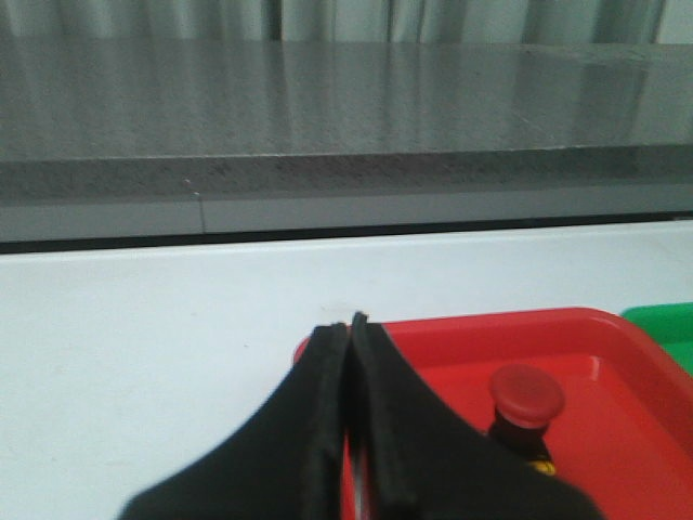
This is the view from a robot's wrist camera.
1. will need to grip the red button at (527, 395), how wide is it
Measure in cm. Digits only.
3.6
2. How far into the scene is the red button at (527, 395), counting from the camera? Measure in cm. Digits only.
27.8
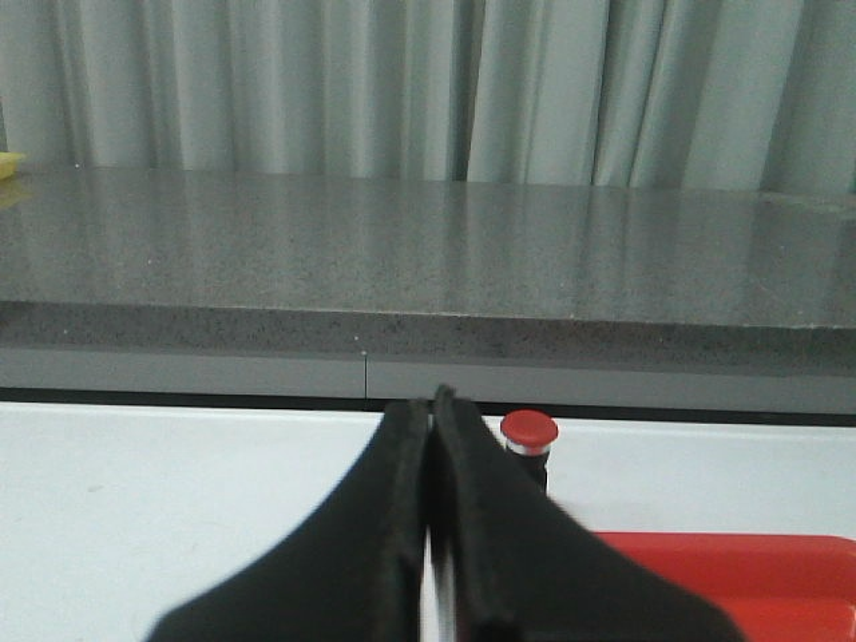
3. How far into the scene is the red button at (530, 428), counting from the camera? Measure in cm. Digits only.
43.2
